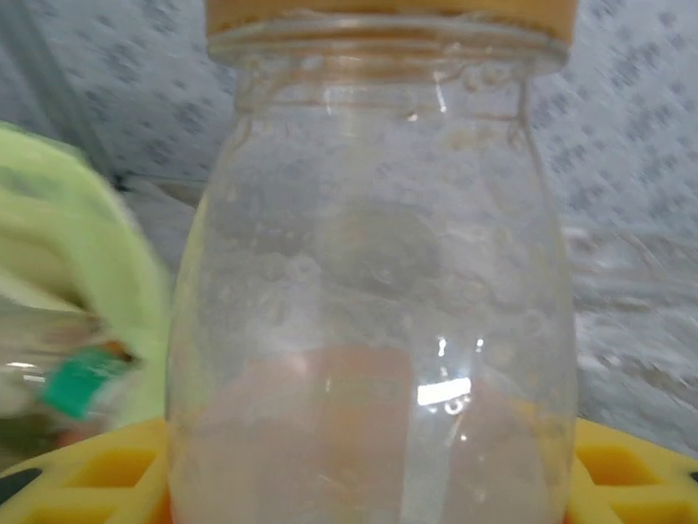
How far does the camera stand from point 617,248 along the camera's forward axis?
0.591 metres

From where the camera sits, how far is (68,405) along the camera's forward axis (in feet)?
0.697

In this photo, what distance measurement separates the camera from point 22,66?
1.463 ft

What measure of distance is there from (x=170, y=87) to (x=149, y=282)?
383 millimetres

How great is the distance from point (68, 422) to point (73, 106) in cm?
42.3

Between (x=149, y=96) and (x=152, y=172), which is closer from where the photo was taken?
(x=149, y=96)

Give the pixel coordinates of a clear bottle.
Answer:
(372,306)

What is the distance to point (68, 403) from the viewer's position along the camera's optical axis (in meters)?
0.213

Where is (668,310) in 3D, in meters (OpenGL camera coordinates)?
(0.408, -0.062, -0.544)

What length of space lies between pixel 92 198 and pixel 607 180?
581 mm

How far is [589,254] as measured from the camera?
58.1cm

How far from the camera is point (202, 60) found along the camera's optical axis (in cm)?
45.5

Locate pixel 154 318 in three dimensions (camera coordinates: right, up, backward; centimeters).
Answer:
(-7.8, -2.3, -17.6)

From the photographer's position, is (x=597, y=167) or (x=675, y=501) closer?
(x=675, y=501)

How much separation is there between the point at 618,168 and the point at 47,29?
66.0 centimetres

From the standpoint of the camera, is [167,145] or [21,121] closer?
[21,121]

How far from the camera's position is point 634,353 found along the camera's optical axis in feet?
1.675

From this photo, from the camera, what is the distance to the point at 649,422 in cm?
46.9
